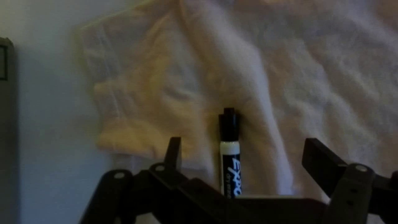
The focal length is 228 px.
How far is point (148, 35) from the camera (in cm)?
21.9
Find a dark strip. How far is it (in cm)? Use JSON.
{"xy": [9, 130], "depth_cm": 25.8}
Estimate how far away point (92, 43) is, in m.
0.237
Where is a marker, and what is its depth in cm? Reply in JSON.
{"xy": [229, 156], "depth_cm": 20.3}
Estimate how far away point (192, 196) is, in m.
0.087
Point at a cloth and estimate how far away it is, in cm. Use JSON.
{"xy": [249, 78], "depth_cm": 19.5}
